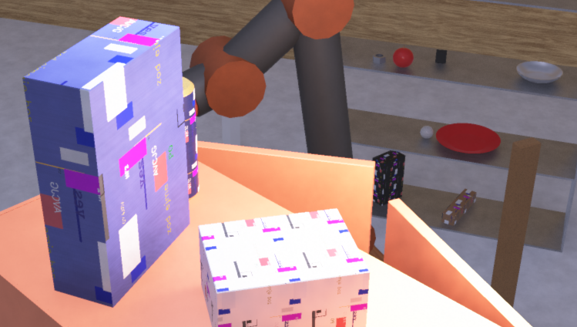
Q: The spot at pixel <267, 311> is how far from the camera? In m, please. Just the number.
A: 0.775
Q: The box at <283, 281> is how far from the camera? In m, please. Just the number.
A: 0.767
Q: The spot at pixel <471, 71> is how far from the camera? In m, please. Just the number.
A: 2.867
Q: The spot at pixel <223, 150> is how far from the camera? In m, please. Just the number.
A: 1.107
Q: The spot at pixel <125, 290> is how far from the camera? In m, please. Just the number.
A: 0.859
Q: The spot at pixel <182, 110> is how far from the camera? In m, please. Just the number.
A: 0.893
